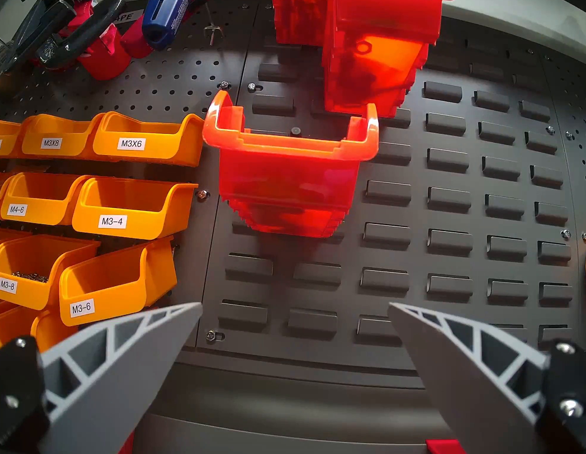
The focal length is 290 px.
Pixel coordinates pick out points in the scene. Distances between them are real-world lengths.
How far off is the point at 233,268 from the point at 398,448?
0.791 feet

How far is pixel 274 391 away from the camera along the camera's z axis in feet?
0.931

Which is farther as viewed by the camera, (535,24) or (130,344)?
(535,24)

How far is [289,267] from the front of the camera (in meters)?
0.310

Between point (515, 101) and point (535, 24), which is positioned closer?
point (515, 101)

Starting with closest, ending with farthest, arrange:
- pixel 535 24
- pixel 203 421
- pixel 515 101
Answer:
pixel 203 421 < pixel 515 101 < pixel 535 24

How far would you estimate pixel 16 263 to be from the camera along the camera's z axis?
10.45 inches

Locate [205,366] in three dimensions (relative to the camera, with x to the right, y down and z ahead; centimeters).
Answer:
(-9.3, 14.7, 29.2)

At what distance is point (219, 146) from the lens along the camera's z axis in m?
0.165

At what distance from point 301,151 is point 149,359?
0.125 metres

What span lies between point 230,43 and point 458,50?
32.8 centimetres

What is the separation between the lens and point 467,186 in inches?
12.93

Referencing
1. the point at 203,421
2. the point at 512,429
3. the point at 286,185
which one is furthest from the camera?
the point at 203,421

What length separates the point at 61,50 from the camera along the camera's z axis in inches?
8.96

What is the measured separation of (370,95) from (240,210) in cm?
19.4

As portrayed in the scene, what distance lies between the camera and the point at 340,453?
0.241 meters

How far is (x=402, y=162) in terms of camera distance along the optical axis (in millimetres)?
335

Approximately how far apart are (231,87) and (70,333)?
0.339m

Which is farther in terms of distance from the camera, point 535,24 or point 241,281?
point 535,24

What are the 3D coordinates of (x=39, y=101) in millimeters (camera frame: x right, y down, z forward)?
(-393, -194, 372)

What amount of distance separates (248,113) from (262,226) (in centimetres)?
16.6

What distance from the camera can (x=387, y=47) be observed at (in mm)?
229

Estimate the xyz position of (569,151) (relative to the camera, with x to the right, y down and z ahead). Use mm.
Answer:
(393, -108, 340)
